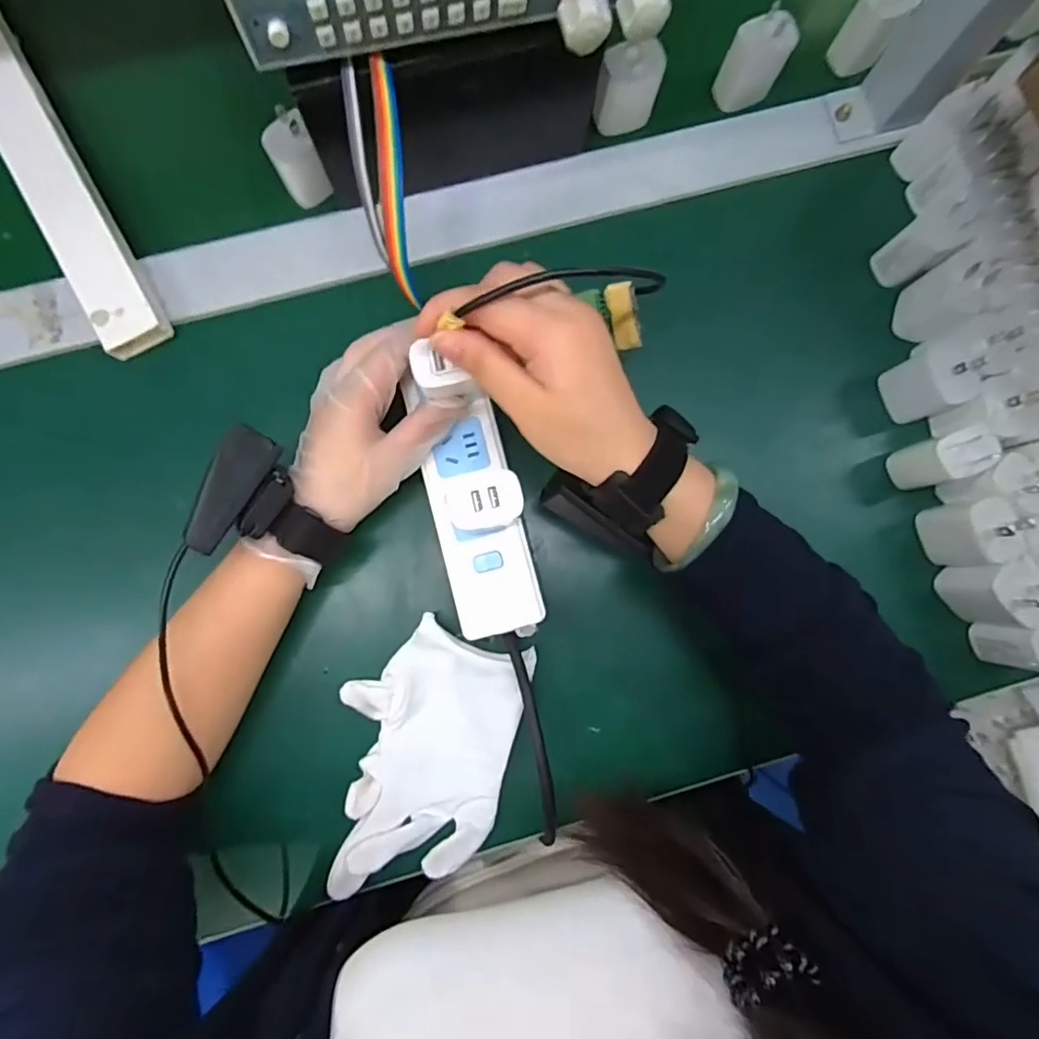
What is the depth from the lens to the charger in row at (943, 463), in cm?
37.1
